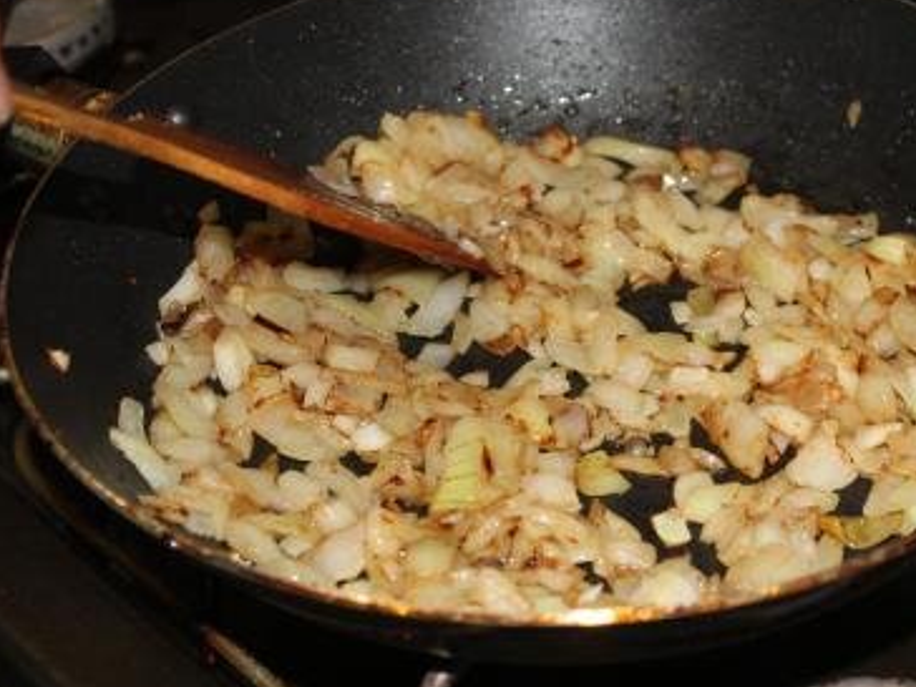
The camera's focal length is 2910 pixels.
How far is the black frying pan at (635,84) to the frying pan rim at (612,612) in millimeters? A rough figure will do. 262 millimeters
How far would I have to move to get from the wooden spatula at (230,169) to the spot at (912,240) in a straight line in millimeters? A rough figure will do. 199 millimeters
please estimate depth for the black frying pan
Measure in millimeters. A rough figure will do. 843 millimeters
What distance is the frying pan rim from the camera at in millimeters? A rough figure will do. 616 millimeters
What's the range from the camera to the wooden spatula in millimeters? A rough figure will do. 699 millimeters
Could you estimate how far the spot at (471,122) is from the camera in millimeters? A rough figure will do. 829 millimeters
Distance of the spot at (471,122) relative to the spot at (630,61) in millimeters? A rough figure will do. 50 millimeters
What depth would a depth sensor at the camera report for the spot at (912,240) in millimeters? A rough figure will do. 792 millimeters
